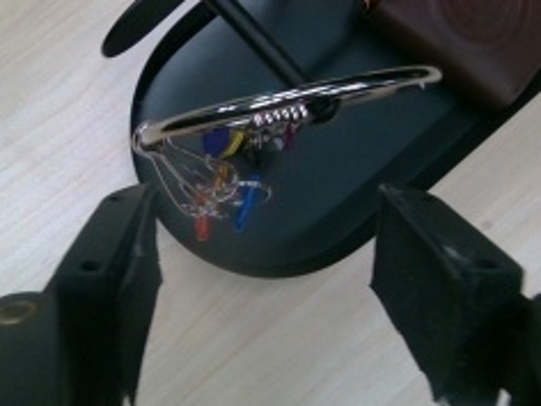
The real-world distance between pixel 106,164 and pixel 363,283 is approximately 164 millimeters.
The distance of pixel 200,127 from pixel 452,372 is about 70 millimeters.
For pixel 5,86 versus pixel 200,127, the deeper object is pixel 5,86.
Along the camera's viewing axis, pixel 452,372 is 78 millimeters out.
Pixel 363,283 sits 302 millimeters from the camera.
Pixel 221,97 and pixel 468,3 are 142 millimeters apart.
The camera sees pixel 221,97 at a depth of 280 millimeters.
